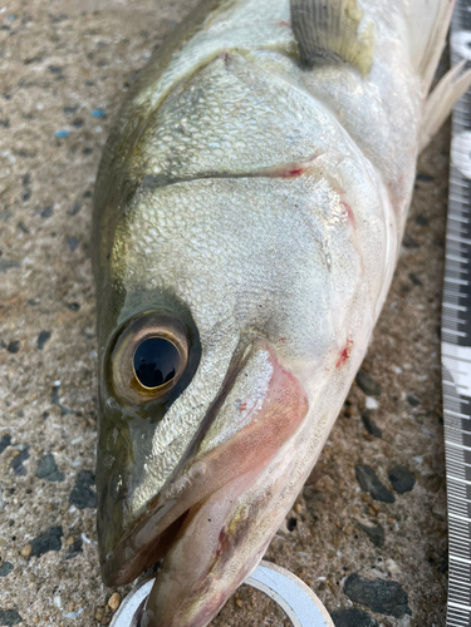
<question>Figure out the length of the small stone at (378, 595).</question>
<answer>2.0cm.</answer>
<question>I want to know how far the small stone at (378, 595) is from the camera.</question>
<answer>19.8cm.</answer>
